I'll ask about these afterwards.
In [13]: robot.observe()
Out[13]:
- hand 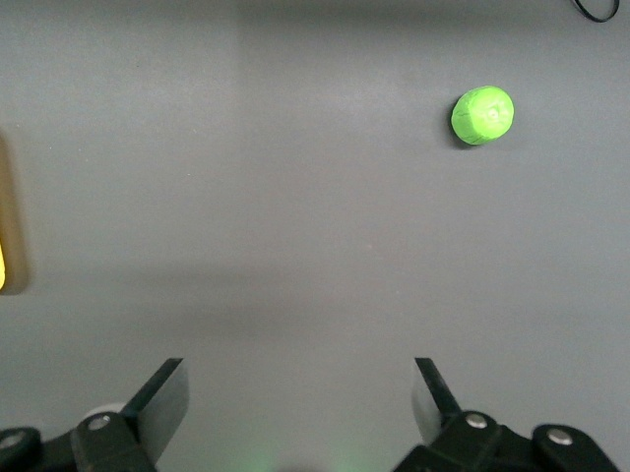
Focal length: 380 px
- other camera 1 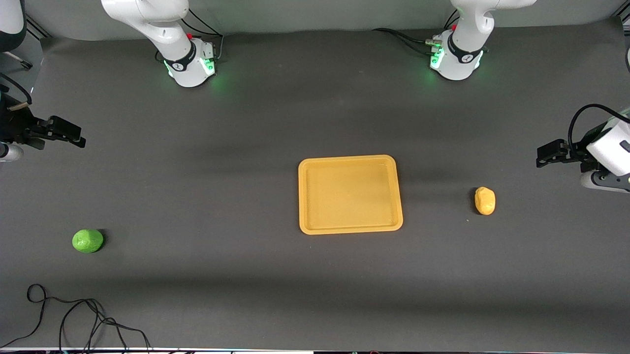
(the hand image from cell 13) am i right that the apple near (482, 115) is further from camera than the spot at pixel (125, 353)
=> No.
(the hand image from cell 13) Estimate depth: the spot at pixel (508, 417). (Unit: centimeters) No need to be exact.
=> 64
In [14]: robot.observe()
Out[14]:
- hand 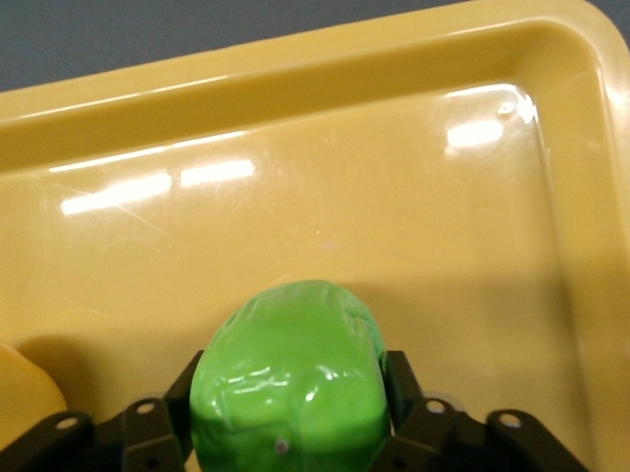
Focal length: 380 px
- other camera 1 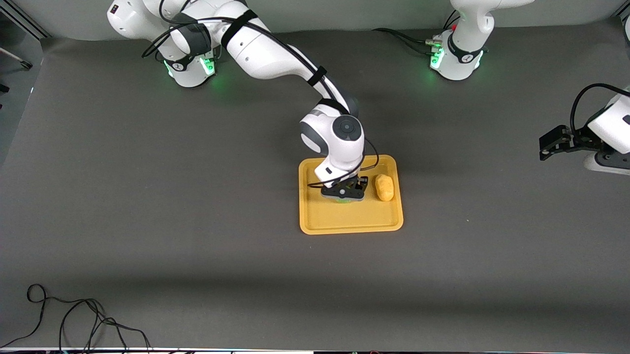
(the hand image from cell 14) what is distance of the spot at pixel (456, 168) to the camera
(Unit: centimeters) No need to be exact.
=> 19
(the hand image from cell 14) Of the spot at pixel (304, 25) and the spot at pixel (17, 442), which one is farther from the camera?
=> spot at pixel (304, 25)
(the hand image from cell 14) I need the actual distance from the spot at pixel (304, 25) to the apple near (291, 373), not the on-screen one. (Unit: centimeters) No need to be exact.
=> 17
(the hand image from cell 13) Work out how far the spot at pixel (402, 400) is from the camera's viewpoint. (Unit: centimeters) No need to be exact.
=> 63
